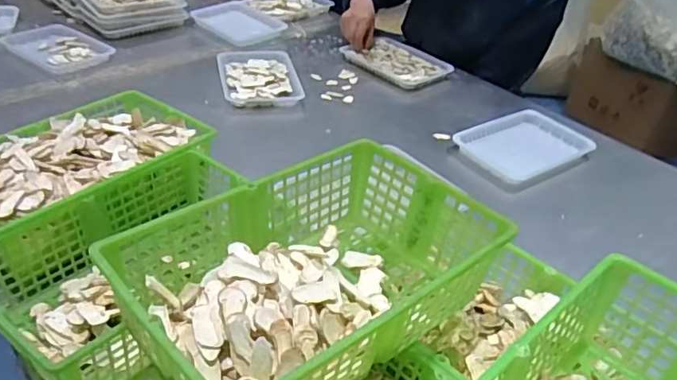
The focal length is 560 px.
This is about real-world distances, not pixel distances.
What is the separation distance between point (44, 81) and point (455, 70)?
3.007 feet

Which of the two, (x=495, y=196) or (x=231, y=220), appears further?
(x=495, y=196)

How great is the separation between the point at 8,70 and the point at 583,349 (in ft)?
3.91

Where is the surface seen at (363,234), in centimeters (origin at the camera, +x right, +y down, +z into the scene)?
(2.9, 5.5, 66.6)

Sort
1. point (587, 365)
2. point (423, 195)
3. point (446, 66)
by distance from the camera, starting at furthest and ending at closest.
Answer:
1. point (446, 66)
2. point (423, 195)
3. point (587, 365)

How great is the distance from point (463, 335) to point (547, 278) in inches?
5.62

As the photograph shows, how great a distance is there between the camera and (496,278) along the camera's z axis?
70.2 cm

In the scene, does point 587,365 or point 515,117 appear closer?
point 587,365

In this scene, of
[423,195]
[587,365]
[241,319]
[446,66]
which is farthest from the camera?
[446,66]

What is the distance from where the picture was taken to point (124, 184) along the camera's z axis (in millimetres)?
723

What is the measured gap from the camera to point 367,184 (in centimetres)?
67.3

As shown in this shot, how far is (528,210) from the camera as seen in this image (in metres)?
0.95

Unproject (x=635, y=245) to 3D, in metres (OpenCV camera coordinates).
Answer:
(0.449, 0.087, 0.876)

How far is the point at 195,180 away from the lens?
0.81 m

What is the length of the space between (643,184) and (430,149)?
380 mm

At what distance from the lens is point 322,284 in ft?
1.72

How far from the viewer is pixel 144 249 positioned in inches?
19.66

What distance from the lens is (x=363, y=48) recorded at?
1.39 m

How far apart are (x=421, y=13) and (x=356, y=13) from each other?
182 millimetres

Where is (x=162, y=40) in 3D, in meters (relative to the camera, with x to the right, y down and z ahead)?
(-0.444, -0.374, 1.413)

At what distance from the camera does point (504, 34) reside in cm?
137.3

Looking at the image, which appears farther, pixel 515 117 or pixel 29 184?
pixel 515 117

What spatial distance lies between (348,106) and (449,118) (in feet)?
0.69
